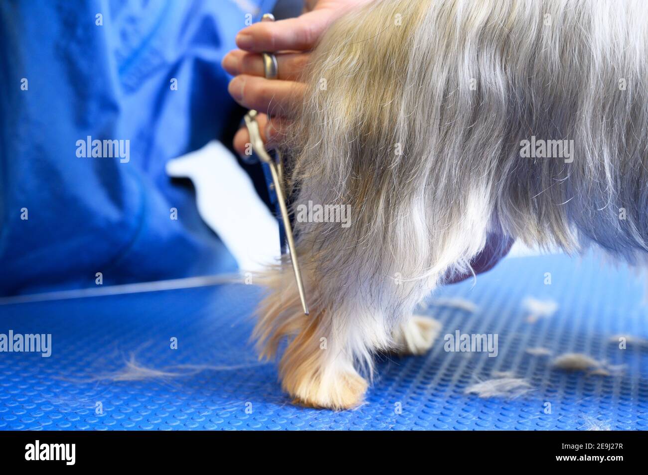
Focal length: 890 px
Along its longest axis, the scissors at (x=275, y=168) measures 185 mm.
